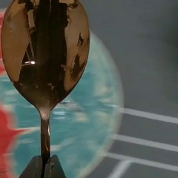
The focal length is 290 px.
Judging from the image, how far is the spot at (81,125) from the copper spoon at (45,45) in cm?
20.0 cm.
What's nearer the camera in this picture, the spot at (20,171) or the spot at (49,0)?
The spot at (49,0).
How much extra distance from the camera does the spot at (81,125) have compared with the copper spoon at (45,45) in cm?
19.0 cm.
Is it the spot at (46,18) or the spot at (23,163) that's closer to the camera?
The spot at (46,18).
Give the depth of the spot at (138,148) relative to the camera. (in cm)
32.2 cm.
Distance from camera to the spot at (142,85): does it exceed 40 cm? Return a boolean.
False
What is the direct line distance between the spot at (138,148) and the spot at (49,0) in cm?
23.3 cm.
